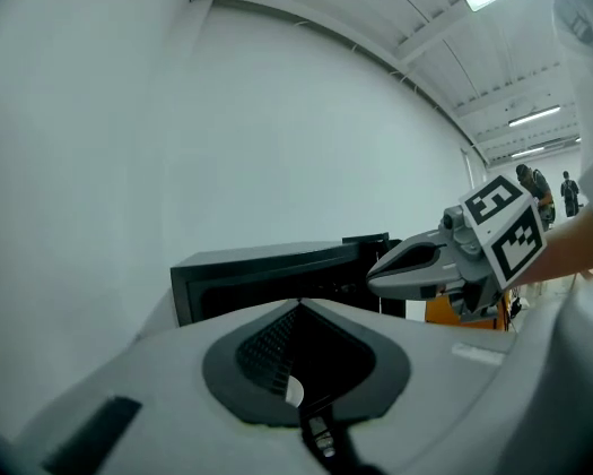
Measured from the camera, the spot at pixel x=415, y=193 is 112.3 centimetres away.
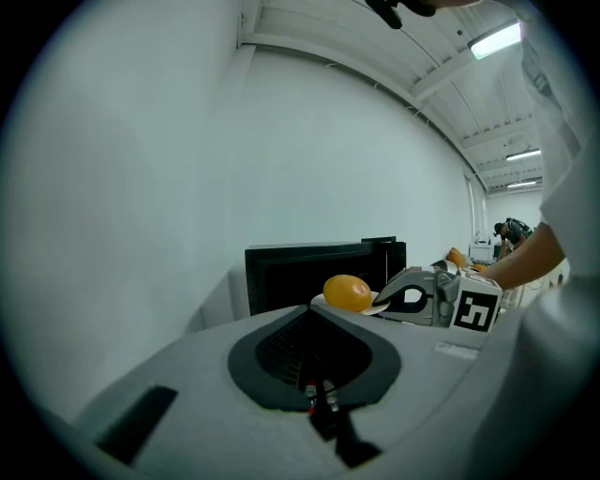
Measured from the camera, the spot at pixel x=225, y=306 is 57.5 centimetres away.
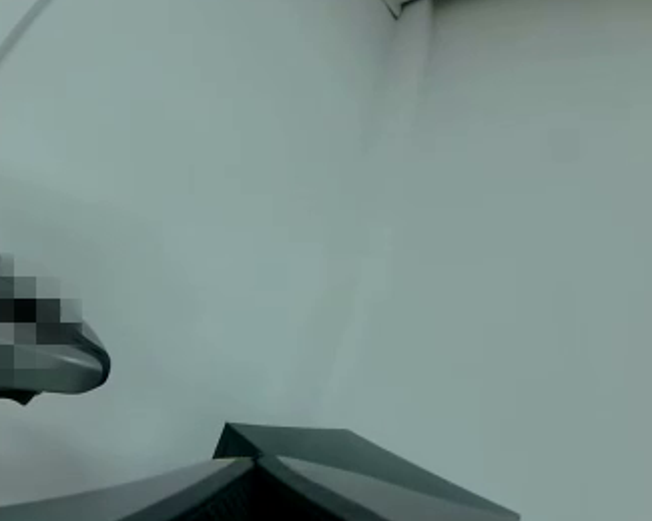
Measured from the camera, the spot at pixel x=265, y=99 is 71.3 centimetres away.
